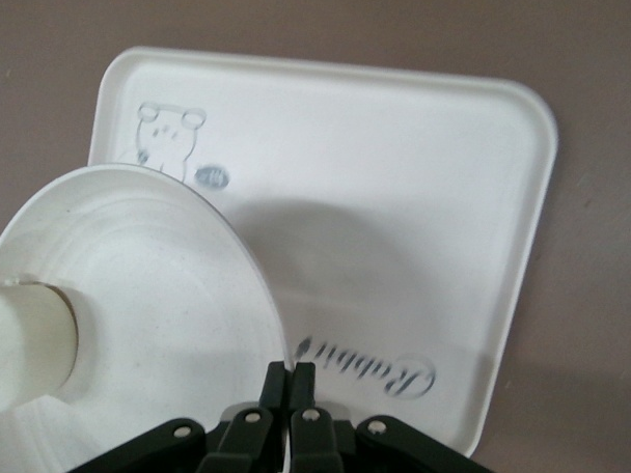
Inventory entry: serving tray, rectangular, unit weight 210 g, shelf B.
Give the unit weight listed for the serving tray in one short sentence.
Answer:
The listed unit weight is 210 g.
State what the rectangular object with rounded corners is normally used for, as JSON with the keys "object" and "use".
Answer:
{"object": "tray", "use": "carrying or serving food and other items"}
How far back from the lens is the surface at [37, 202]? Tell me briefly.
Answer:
Roughly 19.1 centimeters.
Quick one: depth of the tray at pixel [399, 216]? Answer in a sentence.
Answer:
It's 23.5 centimeters away.
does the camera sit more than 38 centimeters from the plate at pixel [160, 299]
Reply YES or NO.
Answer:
NO.
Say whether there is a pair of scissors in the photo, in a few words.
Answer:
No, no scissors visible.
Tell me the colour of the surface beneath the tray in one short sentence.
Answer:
The surface is brown.
